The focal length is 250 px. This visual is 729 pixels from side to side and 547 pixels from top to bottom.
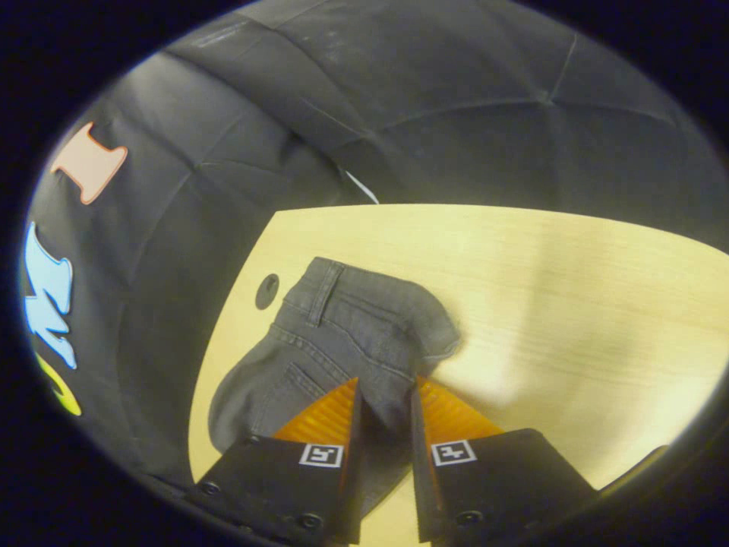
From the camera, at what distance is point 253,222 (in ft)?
1.929

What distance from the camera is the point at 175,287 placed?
0.470 m

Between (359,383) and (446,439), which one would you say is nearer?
(446,439)

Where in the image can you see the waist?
(312, 292)

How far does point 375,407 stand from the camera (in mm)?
115

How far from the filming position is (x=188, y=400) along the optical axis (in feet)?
1.615

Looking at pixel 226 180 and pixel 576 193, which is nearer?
pixel 576 193

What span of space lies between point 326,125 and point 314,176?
0.207 meters

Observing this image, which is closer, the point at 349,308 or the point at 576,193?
the point at 349,308

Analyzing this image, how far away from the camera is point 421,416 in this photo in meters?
0.089

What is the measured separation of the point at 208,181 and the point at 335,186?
0.344 m

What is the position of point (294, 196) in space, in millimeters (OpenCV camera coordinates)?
(-194, -245, 648)

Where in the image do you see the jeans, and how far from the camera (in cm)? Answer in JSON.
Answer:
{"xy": [331, 342], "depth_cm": 16.4}

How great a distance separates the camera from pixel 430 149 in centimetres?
42.2

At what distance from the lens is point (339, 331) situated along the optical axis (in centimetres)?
16.6

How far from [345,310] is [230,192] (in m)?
0.537

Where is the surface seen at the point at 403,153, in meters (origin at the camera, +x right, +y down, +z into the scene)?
(0.076, -0.286, 0.462)

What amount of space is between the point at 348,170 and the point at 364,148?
0.300 feet

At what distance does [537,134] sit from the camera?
0.901ft
